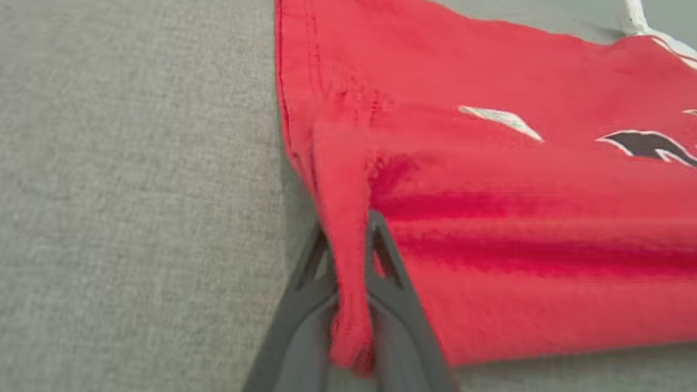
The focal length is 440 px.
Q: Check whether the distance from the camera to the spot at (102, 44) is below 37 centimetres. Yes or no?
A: yes
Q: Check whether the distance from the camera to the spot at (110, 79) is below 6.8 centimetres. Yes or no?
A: no
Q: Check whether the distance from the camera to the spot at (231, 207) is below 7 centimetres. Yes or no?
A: no
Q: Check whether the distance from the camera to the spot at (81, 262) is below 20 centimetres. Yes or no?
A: yes
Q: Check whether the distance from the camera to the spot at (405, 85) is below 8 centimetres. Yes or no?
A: no
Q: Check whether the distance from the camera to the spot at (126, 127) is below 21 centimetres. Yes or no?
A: yes
